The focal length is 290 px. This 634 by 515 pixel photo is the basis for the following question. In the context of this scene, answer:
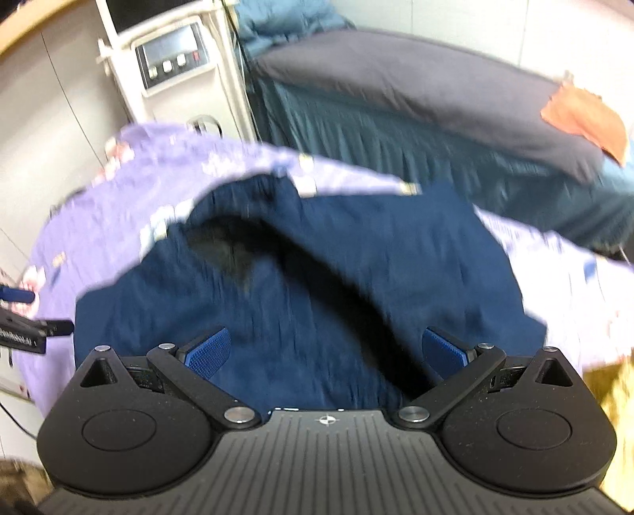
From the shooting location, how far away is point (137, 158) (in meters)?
0.579

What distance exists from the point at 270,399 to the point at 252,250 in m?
0.163

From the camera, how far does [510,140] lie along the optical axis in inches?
22.10

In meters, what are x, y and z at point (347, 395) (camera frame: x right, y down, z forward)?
(0.019, 0.109, 0.231)

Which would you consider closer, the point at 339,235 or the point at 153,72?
the point at 339,235

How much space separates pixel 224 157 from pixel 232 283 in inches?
13.83

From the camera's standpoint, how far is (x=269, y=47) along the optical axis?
1.011 metres

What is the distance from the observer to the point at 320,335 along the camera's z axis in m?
0.268

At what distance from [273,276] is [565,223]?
730mm

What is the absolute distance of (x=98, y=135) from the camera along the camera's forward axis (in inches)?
32.25

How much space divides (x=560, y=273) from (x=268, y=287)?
405 mm

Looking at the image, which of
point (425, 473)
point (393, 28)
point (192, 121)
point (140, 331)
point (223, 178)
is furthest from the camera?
point (393, 28)

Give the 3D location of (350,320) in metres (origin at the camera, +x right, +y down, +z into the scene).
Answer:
(0.024, 0.051, 0.272)

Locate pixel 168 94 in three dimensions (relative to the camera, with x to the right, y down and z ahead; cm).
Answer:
(-42.8, -47.0, 62.3)

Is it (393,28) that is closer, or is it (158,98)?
(158,98)

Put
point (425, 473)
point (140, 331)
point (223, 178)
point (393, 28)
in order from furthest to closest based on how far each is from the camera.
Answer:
point (393, 28)
point (223, 178)
point (140, 331)
point (425, 473)

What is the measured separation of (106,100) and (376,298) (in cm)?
120.7

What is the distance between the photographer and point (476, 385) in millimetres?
67

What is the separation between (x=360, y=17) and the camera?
119.5cm

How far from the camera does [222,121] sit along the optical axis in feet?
2.572

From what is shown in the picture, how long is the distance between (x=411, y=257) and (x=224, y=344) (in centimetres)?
20.1

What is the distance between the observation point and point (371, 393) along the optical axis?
230mm

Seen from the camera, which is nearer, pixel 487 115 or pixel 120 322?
pixel 120 322
